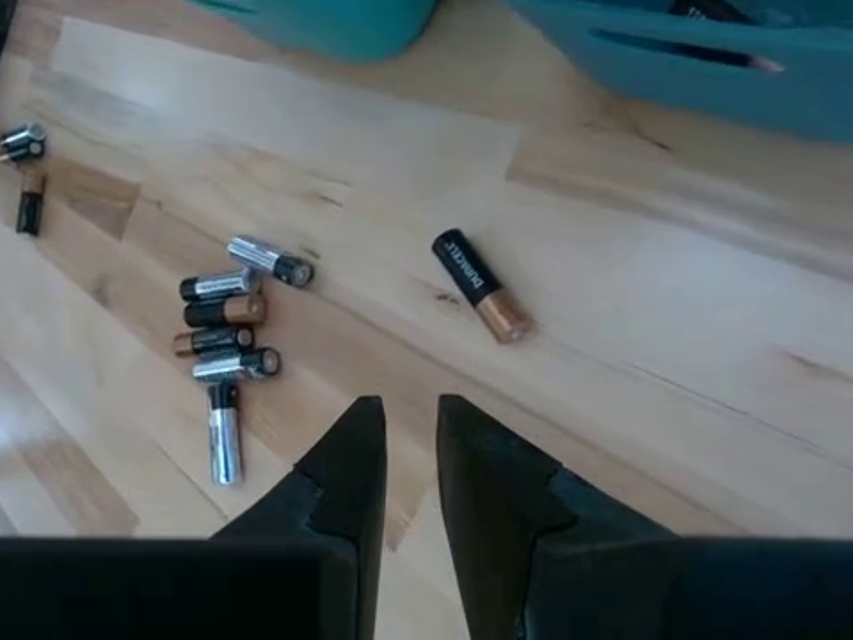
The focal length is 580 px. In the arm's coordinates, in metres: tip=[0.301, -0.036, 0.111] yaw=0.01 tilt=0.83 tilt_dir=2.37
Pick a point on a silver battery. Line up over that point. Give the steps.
Silver battery: at (262, 256)
Where the gripper would land: (583, 430)
Error right in the image: about -0.140 m
Error up in the image: about 0.083 m
Image right, in the arm's axes = (cos(yaw), sin(yaw)) = (cos(0.01), sin(0.01)) = (1.000, 0.010)
Image up, in the arm's axes = (-sin(yaw), cos(yaw)) = (-0.010, 1.000)
Move = error right * image right + error up * image up = -0.140 * (1.000, 0.010) + 0.083 * (-0.010, 1.000) = (-0.141, 0.082) m
New position = tip + move = (0.301, -0.036) + (-0.141, 0.082) = (0.160, 0.046) m
Length of the move = sqrt((-0.141)^2 + 0.082^2) = 0.163 m
Lined up already (within 0.02 m)? 0.163 >= 0.02, so no
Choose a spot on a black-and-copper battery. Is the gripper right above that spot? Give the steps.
Black-and-copper battery: at (503, 313)
Where the gripper would land: (583, 430)
Error right in the image: about -0.022 m
Error up in the image: about 0.042 m
Image right, in the arm's axes = (cos(yaw), sin(yaw)) = (cos(0.01), sin(0.01)) = (1.000, 0.010)
Image up, in the arm's axes = (-sin(yaw), cos(yaw)) = (-0.010, 1.000)
Move = error right * image right + error up * image up = -0.022 * (1.000, 0.010) + 0.042 * (-0.010, 1.000) = (-0.022, 0.042) m
New position = tip + move = (0.301, -0.036) + (-0.022, 0.042) = (0.279, 0.006) m
Length of the move = sqrt((-0.022)^2 + 0.042^2) = 0.047 m
Lined up (within 0.02 m)? 0.047 >= 0.02, so no
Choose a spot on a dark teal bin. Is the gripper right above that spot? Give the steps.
Dark teal bin: at (827, 91)
Where the gripper would land: (583, 430)
Error right in the image: about 0.073 m
Error up in the image: about 0.075 m
Image right, in the arm's axes = (cos(yaw), sin(yaw)) = (cos(0.01), sin(0.01)) = (1.000, 0.010)
Image up, in the arm's axes = (-sin(yaw), cos(yaw)) = (-0.010, 1.000)
Move = error right * image right + error up * image up = 0.073 * (1.000, 0.010) + 0.075 * (-0.010, 1.000) = (0.072, 0.076) m
New position = tip + move = (0.301, -0.036) + (0.072, 0.076) = (0.373, 0.040) m
Length of the move = sqrt(0.072^2 + 0.076^2) = 0.105 m
Lined up (within 0.02 m)? 0.105 >= 0.02, so no
